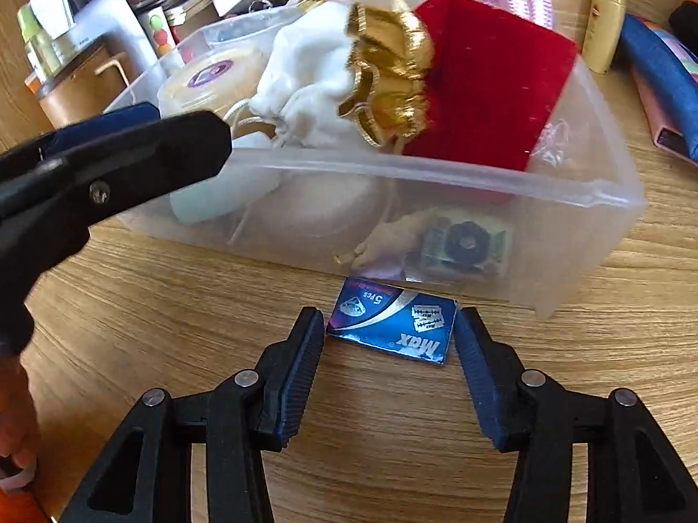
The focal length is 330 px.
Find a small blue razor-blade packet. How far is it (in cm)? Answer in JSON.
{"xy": [392, 329], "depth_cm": 12.1}
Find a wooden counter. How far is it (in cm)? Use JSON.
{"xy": [392, 440], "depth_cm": 10.3}
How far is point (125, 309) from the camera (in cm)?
14.1
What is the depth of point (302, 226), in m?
0.111
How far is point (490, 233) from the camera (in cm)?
8.6
